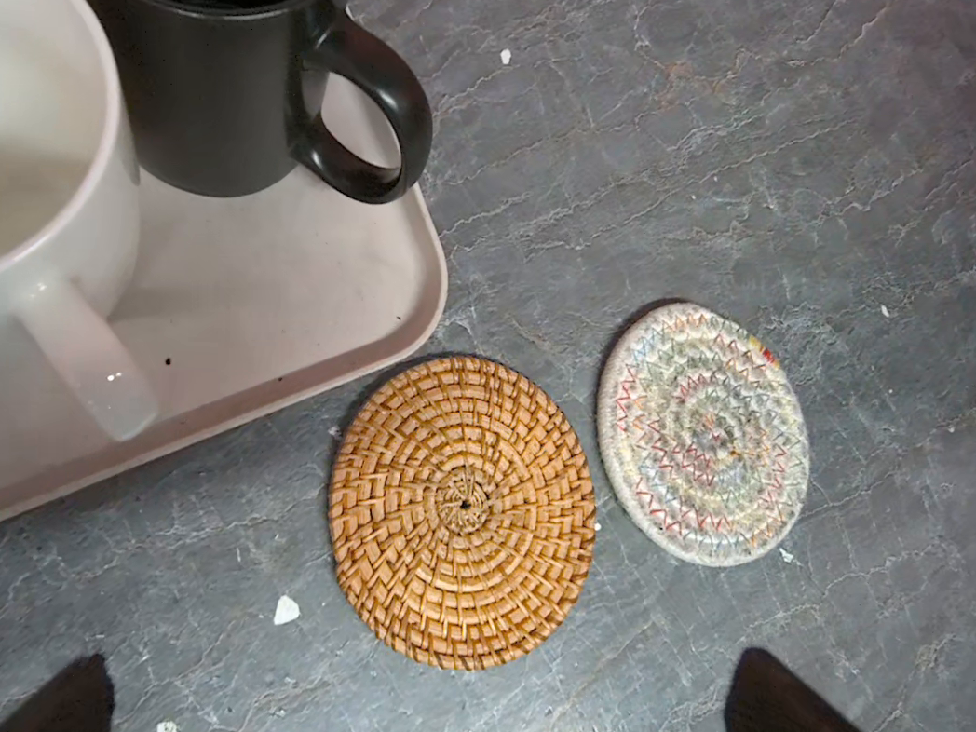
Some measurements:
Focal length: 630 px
[request] find the forward offset of the whitish woven coaster at [704, 433] from the fingertips along the gripper's pointing direction
A: 80 millimeters
B: 333 millimeters
C: 163 millimeters
D: 681 millimeters
[reply] C
[request] find the forward offset of the rattan coaster at [462, 512] from the fingertips along the gripper's pointing direction
A: 122 millimeters
B: 68 millimeters
C: 38 millimeters
[reply] A
[request] Which direction, left or right, aligns the end effector with the rattan coaster at [462, 512]?
A: right
B: left
[reply] A
[request] Gripper needs to go left or right to reach the whitish woven coaster at [704, 433]?
A: left
B: right
[reply] B
